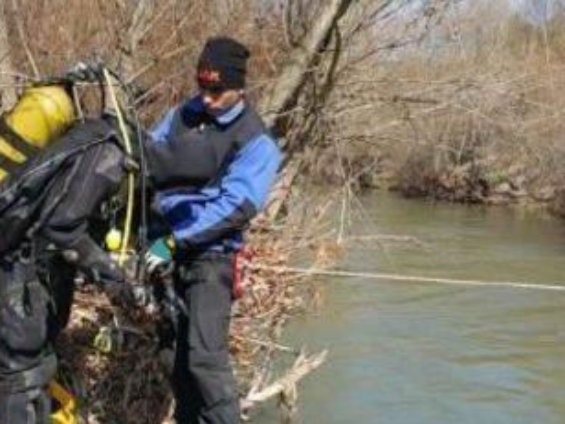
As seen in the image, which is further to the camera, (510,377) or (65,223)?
(510,377)

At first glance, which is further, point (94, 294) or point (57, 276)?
point (94, 294)

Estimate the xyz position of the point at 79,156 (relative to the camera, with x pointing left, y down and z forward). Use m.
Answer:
(0.87, -0.24, 4.42)

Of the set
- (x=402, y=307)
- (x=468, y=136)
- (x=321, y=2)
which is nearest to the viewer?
(x=321, y=2)

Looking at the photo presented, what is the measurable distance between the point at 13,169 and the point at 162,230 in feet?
2.58

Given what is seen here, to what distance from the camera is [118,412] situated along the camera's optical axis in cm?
587

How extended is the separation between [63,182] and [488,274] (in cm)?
1282

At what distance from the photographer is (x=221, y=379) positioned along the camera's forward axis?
487cm

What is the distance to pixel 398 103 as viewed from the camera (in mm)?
8435

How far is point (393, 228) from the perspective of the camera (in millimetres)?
21515

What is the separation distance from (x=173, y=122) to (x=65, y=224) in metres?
0.96

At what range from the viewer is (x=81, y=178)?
440cm

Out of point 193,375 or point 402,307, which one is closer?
point 193,375

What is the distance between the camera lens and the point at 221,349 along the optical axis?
4881 millimetres

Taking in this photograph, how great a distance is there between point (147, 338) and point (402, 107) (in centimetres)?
351

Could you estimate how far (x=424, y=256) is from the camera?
715 inches

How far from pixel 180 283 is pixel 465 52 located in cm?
628

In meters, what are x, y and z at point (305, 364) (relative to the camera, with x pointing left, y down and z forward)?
(-0.16, 1.08, 7.40)

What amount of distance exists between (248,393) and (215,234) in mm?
2507

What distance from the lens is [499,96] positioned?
882cm

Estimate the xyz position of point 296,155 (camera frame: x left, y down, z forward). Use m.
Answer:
(-0.10, -0.44, 8.09)

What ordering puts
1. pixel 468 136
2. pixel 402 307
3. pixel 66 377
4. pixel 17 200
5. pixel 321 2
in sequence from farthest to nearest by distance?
pixel 468 136, pixel 402 307, pixel 321 2, pixel 66 377, pixel 17 200

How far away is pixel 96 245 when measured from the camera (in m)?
4.54
